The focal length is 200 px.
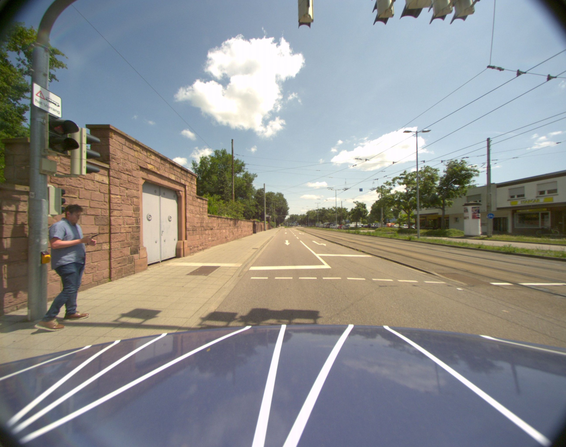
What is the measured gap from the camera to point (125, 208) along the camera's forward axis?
552 centimetres

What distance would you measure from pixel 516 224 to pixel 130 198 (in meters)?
41.3

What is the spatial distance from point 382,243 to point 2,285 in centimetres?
1871

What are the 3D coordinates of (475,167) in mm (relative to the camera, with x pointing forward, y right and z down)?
(25850, 24835, -7568)

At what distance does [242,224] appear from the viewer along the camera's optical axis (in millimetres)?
20501

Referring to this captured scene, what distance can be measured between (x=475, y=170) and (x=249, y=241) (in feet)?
88.5

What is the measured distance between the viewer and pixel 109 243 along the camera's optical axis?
4.99 m

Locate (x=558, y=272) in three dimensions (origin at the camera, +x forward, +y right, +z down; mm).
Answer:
(6860, 9467, 1626)

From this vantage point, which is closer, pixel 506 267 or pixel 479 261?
pixel 506 267

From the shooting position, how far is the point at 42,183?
10.0 ft

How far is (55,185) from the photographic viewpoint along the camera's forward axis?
3281 mm

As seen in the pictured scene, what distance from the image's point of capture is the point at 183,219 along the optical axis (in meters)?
8.77

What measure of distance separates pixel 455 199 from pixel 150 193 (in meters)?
43.1

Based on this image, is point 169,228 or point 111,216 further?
point 169,228

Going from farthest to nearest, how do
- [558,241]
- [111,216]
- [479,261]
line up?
[558,241]
[479,261]
[111,216]

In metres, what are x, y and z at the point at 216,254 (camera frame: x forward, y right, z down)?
(10.33, -3.49, 1.50)

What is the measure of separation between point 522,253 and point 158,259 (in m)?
16.6

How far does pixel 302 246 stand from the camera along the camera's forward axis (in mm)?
15122

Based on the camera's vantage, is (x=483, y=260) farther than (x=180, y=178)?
Yes

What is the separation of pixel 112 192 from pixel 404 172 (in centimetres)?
4209

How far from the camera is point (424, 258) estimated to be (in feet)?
32.0

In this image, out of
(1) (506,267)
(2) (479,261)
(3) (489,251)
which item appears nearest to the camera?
(1) (506,267)

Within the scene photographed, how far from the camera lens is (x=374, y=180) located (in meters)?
22.1
